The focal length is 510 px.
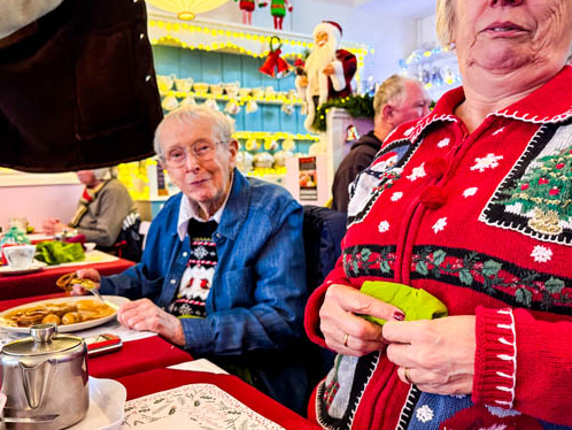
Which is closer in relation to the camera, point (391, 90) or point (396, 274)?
point (396, 274)

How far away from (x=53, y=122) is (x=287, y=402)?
1089 millimetres

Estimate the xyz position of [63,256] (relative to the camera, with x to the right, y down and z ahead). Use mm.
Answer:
(-1072, 202, 2436)

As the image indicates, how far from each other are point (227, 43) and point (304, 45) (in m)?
1.02

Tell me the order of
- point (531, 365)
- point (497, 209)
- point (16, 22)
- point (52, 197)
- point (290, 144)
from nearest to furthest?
point (531, 365)
point (497, 209)
point (16, 22)
point (52, 197)
point (290, 144)

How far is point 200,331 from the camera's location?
1.35m

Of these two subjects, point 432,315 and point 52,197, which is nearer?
point 432,315

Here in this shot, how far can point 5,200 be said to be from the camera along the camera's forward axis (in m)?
4.82

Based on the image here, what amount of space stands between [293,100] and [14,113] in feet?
15.5

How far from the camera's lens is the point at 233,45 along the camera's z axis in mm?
5521

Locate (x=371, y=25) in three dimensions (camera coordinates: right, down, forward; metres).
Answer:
(1.18, -2.60, 6.93)

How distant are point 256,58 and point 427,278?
18.1 feet

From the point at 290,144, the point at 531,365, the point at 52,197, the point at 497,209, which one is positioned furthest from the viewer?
the point at 290,144

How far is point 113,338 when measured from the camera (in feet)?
3.70

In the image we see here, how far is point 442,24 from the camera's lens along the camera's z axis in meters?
1.06

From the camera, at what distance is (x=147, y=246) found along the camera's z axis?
193cm

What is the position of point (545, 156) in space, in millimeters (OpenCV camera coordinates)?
(397, -89, 776)

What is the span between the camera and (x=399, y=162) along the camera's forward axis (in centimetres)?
103

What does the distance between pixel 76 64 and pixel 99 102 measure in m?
0.13

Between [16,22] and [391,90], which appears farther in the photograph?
[391,90]

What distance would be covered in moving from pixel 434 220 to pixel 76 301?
1.10 meters

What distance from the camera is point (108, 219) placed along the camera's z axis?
13.4 ft

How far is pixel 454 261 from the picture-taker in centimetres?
79
